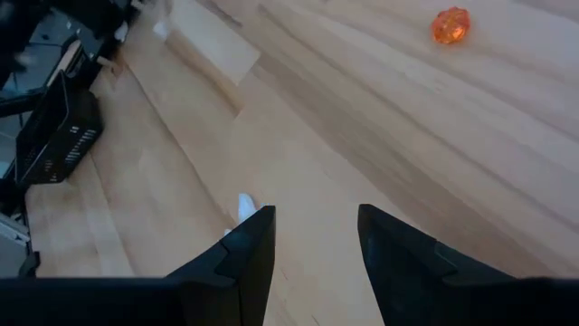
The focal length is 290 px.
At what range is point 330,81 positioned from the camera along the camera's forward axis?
242mm

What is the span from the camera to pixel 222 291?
47 mm

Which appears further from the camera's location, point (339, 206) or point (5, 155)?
point (5, 155)

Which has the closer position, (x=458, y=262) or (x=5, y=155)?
(x=458, y=262)

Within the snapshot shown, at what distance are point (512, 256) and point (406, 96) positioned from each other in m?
0.116

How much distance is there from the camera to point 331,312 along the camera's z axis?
199 mm

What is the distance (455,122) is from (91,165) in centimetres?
46.9

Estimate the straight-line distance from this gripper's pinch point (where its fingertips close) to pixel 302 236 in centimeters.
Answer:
12.0

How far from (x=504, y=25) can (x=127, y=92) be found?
444 mm

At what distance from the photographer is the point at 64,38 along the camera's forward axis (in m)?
0.597

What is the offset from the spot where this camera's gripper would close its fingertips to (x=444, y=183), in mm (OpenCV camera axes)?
(84, -7, 71)

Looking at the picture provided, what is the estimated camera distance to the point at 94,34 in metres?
0.464

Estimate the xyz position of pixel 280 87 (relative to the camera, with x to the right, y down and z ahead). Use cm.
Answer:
(-1.0, -7.2, 27.0)

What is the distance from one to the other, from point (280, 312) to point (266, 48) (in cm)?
23.8

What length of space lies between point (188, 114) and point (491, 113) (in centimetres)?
28.7

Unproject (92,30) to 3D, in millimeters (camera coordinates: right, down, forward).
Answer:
(-314, -214, 459)

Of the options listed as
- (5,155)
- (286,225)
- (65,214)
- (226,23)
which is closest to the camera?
(286,225)

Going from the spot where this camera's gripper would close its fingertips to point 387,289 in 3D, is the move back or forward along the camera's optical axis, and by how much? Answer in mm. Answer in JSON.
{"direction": "back", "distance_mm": 27}

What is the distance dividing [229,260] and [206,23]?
14.23 inches

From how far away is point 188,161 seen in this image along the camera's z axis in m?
0.315

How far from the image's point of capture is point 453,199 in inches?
6.92

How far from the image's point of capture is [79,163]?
1.488 feet

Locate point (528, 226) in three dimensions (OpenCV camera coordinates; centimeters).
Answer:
(12.6, 3.3, 15.4)

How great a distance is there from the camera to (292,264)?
0.222 meters

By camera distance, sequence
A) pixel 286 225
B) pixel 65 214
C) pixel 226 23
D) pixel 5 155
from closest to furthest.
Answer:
pixel 286 225, pixel 226 23, pixel 65 214, pixel 5 155

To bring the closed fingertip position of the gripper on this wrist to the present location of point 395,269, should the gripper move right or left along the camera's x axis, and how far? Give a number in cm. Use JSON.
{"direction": "right", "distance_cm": 1.7}
